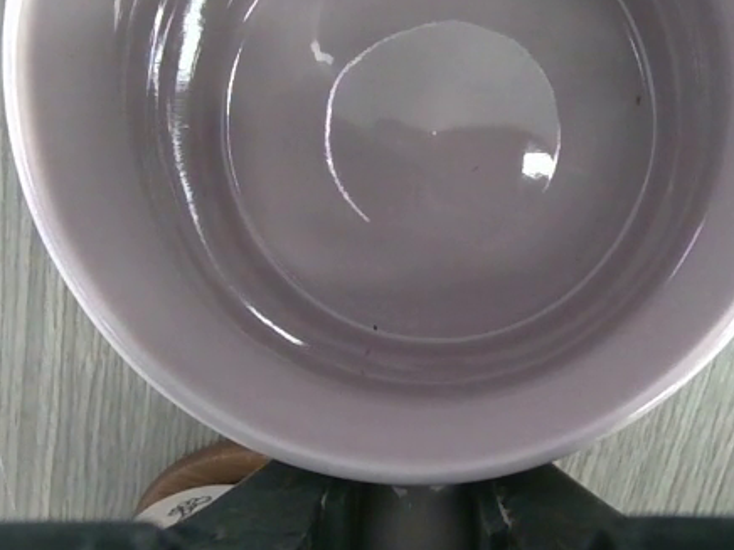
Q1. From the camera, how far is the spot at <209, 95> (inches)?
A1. Around 5.0 inches.

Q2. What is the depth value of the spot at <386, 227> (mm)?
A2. 150 millimeters or so.

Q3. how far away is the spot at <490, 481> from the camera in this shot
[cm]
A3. That's 9.4 centimeters.

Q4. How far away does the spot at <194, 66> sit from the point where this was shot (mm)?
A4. About 124 millimeters.

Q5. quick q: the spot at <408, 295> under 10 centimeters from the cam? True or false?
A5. false

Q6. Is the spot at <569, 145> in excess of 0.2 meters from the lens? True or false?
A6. false

